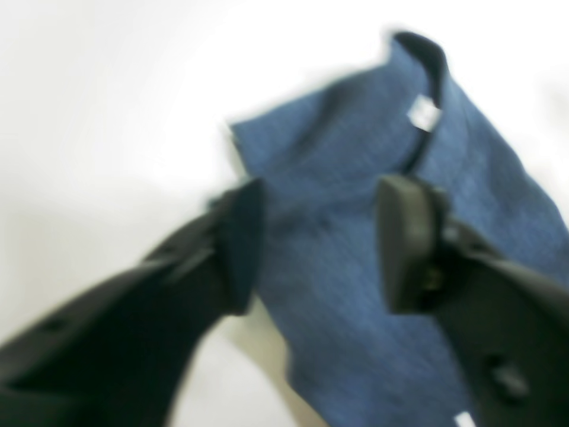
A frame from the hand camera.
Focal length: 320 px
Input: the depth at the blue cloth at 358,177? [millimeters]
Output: 202 millimeters.
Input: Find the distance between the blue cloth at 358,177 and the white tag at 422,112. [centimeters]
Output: 6.0 centimeters.
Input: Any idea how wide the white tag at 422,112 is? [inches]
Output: 0.7 inches.
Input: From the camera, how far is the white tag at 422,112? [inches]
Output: 8.2 inches.
